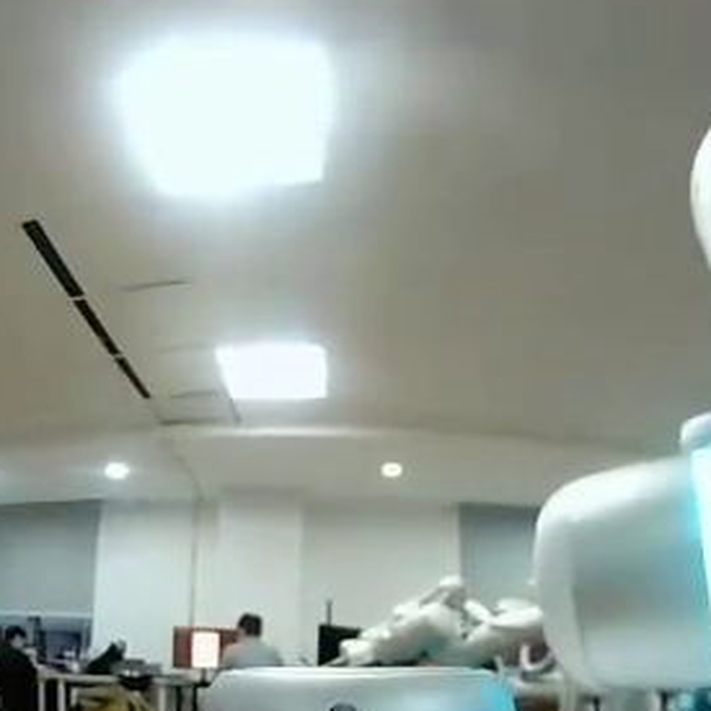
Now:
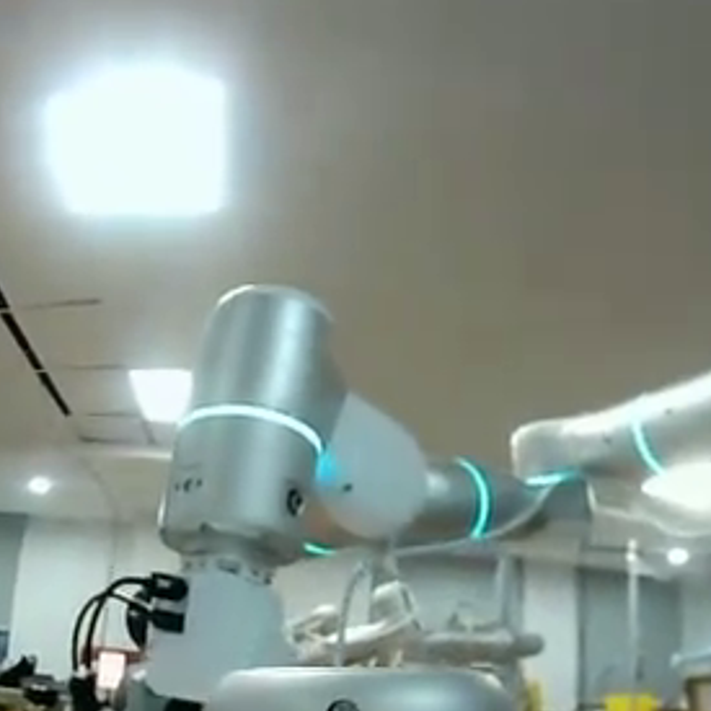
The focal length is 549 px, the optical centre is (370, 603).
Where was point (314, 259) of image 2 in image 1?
[417, 229]
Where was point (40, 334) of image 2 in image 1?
[116, 319]
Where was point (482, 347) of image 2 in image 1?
[582, 312]
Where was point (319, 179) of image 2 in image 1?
[425, 148]
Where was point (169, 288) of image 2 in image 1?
[261, 263]
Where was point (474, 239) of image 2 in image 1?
[581, 206]
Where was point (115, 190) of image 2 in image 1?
[205, 164]
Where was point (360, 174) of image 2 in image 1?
[469, 143]
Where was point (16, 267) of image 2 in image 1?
[91, 251]
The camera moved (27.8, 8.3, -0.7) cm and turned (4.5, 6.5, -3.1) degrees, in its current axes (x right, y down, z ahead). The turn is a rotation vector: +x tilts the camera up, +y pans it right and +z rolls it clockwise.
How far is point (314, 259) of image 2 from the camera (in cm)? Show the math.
In image 1: (417, 229)
Lens distortion: too large to triangulate
Depth by eye: about 191.0 cm
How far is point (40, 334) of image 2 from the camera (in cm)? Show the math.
In image 1: (116, 319)
Lens distortion: too large to triangulate
Depth by eye: about 223.1 cm
